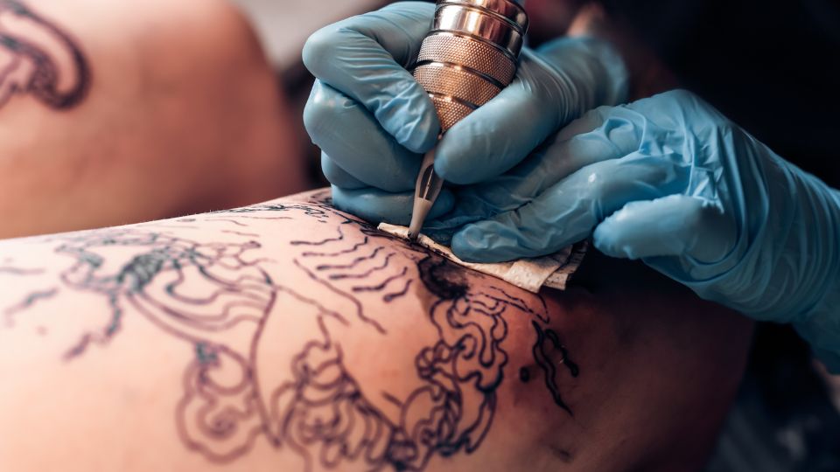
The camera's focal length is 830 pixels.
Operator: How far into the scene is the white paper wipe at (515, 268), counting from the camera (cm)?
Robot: Somewhere near 31.8cm.
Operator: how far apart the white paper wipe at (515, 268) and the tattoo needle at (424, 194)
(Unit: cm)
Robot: They're about 4.6cm apart.
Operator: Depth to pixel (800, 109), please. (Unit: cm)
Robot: Around 29.7cm.
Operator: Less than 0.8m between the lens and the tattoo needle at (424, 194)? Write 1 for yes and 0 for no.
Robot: 1
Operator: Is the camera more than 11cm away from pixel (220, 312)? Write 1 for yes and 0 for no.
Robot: 1
